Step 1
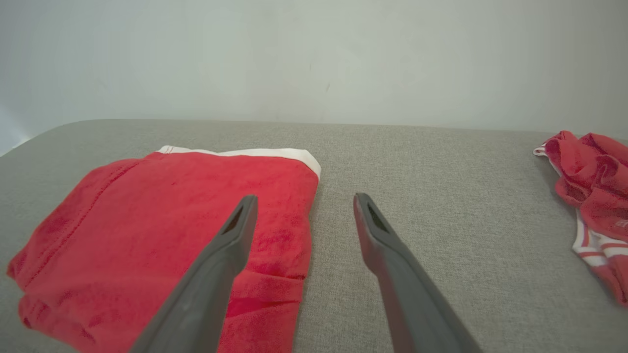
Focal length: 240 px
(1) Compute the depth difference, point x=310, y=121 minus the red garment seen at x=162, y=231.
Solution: Point x=310, y=121 sits 37.1 cm further back.
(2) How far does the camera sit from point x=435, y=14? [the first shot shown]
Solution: Roughly 36.0 cm.
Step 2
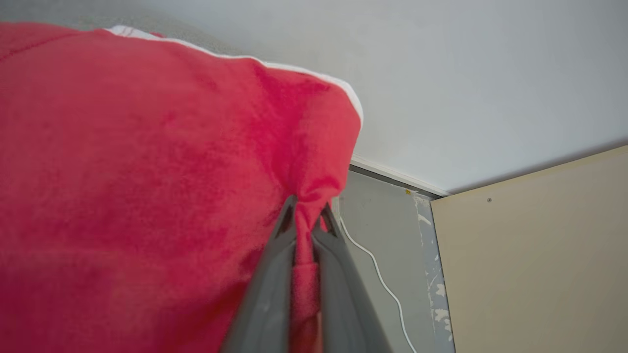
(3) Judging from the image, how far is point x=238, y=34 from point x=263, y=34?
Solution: ~3.6 cm
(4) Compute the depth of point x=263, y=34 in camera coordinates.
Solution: Its depth is about 34.0 cm.
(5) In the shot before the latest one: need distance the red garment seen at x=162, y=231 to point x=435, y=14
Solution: 46.5 cm or so.
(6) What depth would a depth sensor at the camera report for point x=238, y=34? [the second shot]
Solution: About 33.7 cm.
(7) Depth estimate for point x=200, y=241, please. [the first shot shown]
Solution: Close to 14.9 cm.
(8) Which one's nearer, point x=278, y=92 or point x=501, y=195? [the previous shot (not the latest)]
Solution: Point x=501, y=195 is closest.
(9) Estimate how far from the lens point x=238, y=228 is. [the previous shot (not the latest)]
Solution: About 8.8 cm.
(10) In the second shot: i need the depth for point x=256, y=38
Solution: Its depth is about 34.4 cm.
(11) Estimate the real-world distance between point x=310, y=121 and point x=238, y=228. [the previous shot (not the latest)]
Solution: Estimated: 46.9 cm.
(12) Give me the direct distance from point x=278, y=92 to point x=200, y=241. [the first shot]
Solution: I'd say 42.5 cm.
